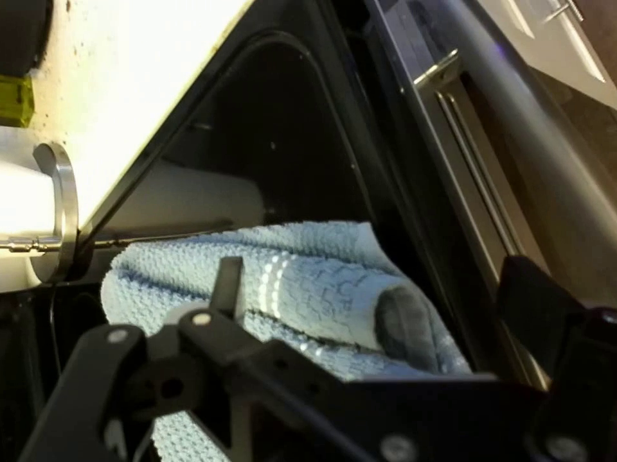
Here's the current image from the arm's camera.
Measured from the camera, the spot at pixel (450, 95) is 28.7 centimetres away.
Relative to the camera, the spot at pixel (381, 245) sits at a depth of 21.7 centimetres.
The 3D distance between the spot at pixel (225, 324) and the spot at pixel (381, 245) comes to 11.6 centimetres.
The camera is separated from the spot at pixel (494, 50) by 25.1 centimetres.
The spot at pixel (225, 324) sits 11.5 centimetres from the camera.
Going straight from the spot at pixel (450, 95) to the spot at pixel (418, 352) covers 16.8 centimetres.
